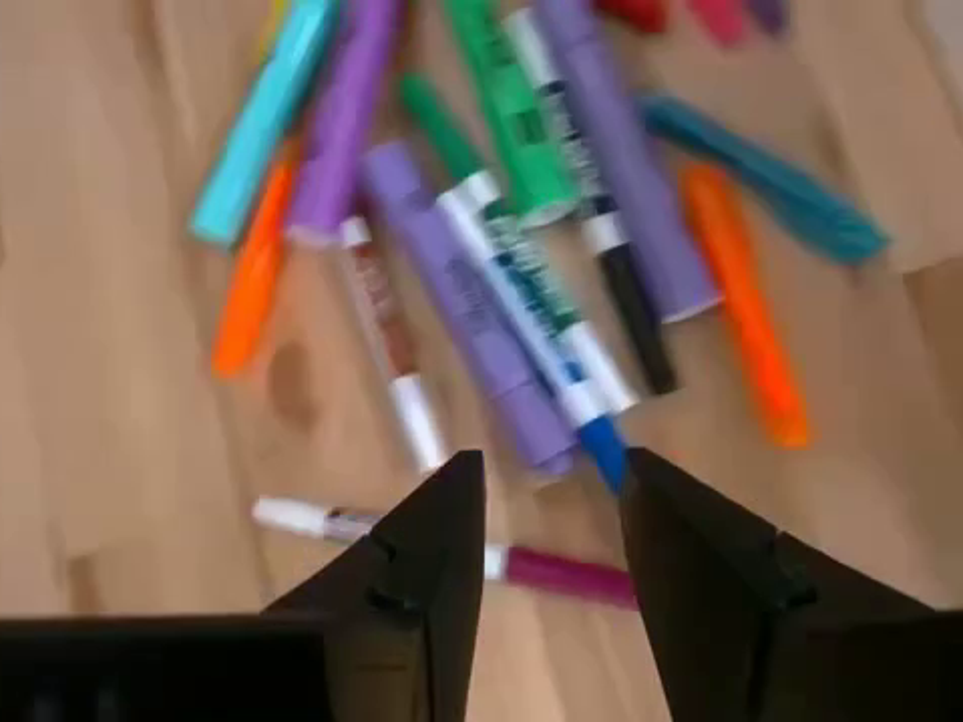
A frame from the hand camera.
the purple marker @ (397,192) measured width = 0.7 inches.
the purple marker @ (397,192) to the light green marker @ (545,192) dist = 1.9 inches.
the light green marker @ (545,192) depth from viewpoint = 8.0 inches.
